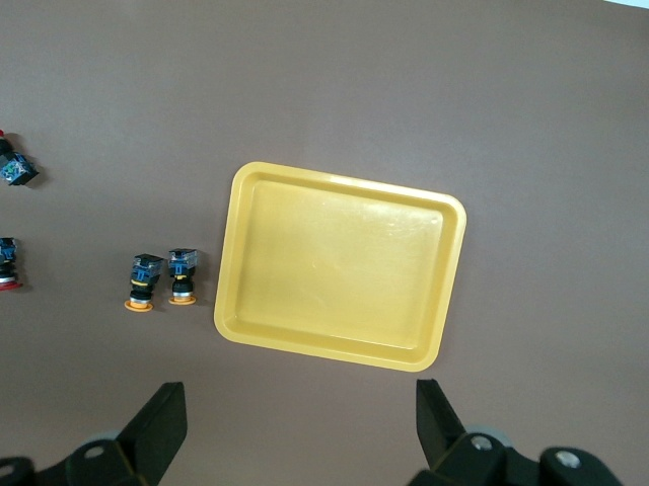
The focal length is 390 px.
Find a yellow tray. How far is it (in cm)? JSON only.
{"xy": [339, 263], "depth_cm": 58.5}
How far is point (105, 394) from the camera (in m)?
0.618
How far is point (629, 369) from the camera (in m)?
0.592
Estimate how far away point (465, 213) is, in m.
0.572
